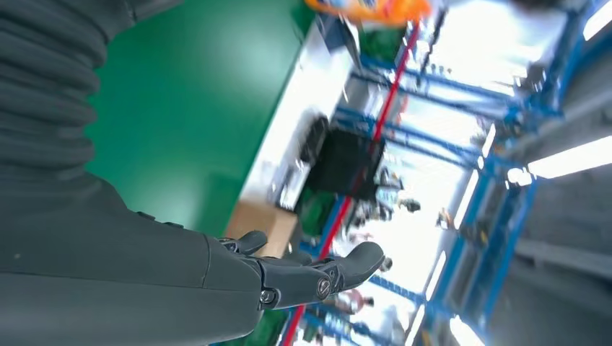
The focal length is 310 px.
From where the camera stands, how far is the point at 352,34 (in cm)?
86.0

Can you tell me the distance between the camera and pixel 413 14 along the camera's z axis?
2.030 ft

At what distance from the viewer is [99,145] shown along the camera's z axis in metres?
0.383

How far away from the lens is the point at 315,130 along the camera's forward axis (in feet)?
3.535
